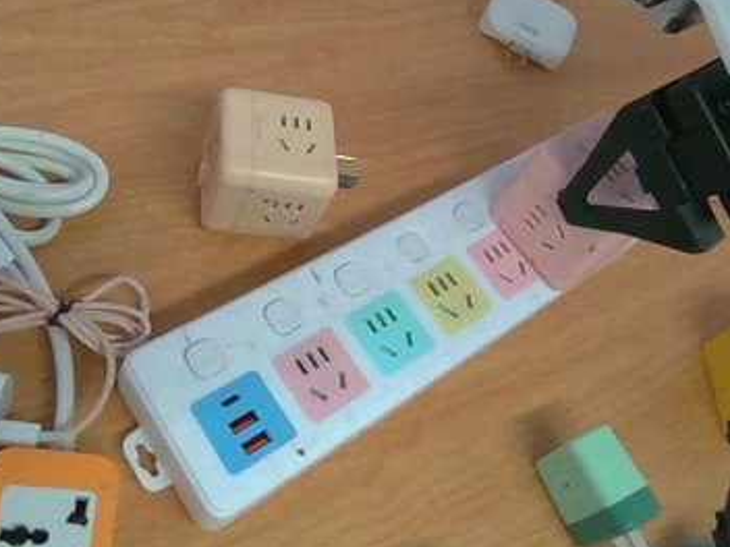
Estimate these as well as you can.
What's the length of the vector from the pink adaptor seen at 531,202 to point 276,27? ~201 millimeters.
What's the length of the vector from point 299,1 to point 527,77? ~166 millimeters.
What's the length of the vector from point 225,276 to point 594,36? ~364 millimeters.
What's the length of the vector from point 50,218 to point 334,523? ~189 millimeters.
How far away does point 299,1 sit from the point where this was shot? ~515 millimeters.
